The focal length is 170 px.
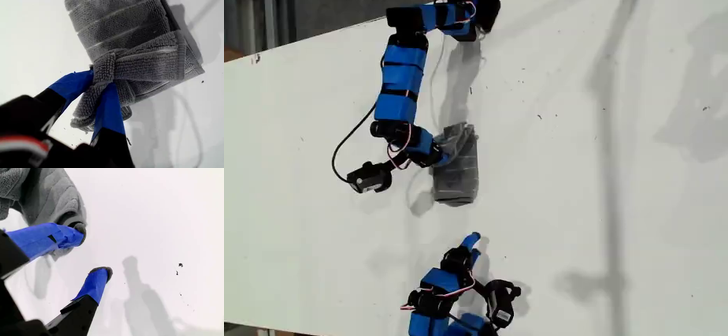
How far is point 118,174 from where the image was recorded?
0.755 ft

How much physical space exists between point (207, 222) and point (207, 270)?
0.149 ft

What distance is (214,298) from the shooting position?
0.503 ft

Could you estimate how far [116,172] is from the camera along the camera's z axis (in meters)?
0.23

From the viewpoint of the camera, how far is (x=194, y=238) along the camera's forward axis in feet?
0.55

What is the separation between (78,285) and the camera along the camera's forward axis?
24.6 centimetres

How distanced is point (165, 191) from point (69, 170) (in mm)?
181

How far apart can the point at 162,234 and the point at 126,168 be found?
0.338 feet

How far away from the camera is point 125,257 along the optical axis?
0.21 metres

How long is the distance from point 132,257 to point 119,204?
72 millimetres

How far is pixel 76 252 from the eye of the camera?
0.844ft

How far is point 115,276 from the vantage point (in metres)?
0.21

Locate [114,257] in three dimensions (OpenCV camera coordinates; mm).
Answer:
(3, 6, 219)

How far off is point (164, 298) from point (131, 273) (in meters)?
0.04

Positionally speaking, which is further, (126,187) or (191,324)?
(126,187)

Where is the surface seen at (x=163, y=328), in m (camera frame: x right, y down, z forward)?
(0.053, 0.079, 0.179)

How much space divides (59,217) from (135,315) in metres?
0.16

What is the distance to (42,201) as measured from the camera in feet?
0.84

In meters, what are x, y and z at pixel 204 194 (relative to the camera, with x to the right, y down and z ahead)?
(0.088, -0.055, 0.165)

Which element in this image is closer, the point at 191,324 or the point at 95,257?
the point at 191,324

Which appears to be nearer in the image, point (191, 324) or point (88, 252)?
point (191, 324)
